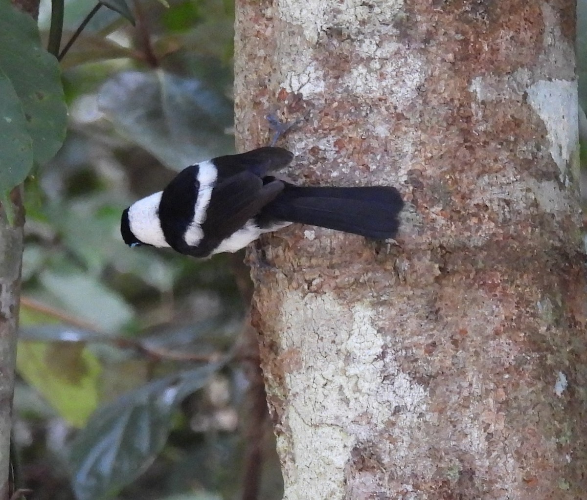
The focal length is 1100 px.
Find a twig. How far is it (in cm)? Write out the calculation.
Position in the image: (119, 340)
Endpoints: (20, 303), (217, 359)
Size in pixels = √((217 - 20)² + (359 - 303)²) = 205 px
Actual size ≈ 13.9 cm
Distance from the camera = focal length · actual size / size in pixels = 1100 · 13.9 / 205 = 74.6 cm
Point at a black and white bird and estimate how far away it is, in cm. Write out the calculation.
Position in the image: (252, 206)
Endpoints: (123, 213), (402, 201)
Size in pixels = √((402 - 123)² + (213 - 201)²) = 279 px
Actual size ≈ 15.0 cm
Distance from the camera = focal length · actual size / size in pixels = 1100 · 15.0 / 279 = 59.1 cm
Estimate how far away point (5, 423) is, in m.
0.540
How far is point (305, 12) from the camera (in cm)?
54.8
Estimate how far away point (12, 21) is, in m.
0.503
